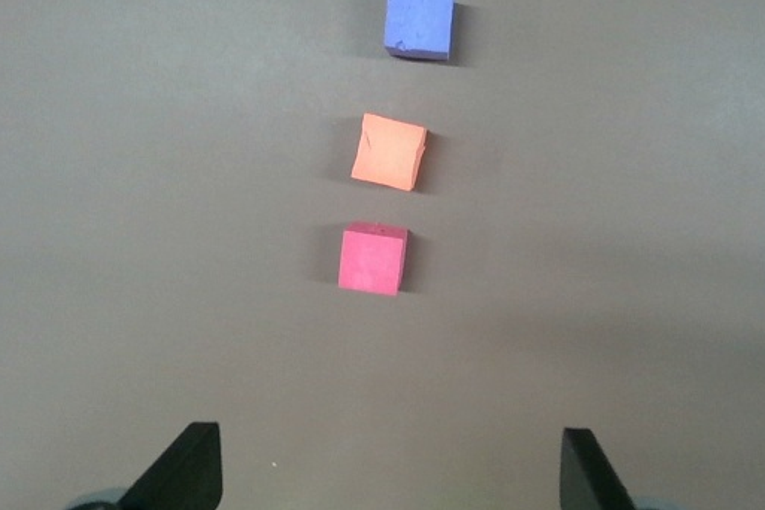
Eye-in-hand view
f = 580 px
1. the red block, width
6.2cm
